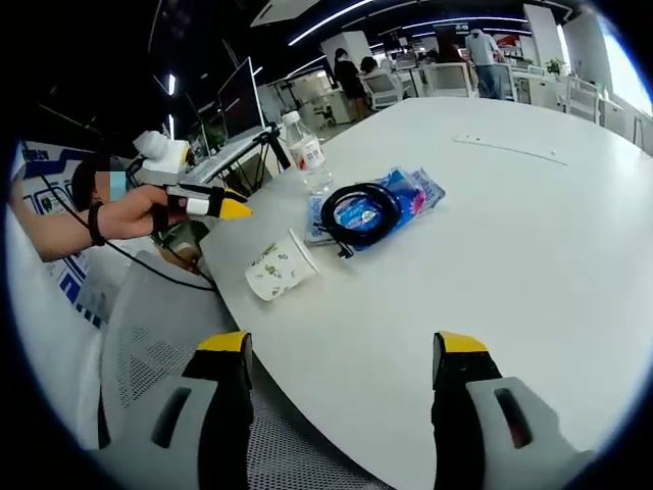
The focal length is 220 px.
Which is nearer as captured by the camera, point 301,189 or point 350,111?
point 301,189

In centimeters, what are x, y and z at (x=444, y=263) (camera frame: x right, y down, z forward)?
(12.2, 2.8, 21.9)

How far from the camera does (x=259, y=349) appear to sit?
223 millimetres

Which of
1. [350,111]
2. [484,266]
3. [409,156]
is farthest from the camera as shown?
[350,111]

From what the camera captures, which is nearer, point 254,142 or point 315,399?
point 315,399

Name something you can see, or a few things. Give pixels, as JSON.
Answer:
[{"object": "table", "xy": [531, 235]}]

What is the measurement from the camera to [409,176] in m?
0.287

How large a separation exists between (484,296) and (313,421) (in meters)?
0.202

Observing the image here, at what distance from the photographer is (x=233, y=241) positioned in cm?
44.1

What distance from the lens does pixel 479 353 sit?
6.4cm

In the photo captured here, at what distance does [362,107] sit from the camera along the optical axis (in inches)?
122.96

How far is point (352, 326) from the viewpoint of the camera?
20.9 cm

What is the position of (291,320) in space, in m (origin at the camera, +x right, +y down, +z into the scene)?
(-0.053, 0.097, 0.241)

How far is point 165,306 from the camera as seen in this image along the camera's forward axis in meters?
0.214

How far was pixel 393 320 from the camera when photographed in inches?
7.75

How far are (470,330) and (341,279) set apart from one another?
0.160 m

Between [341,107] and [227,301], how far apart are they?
14.134 feet

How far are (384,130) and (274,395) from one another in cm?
71.6
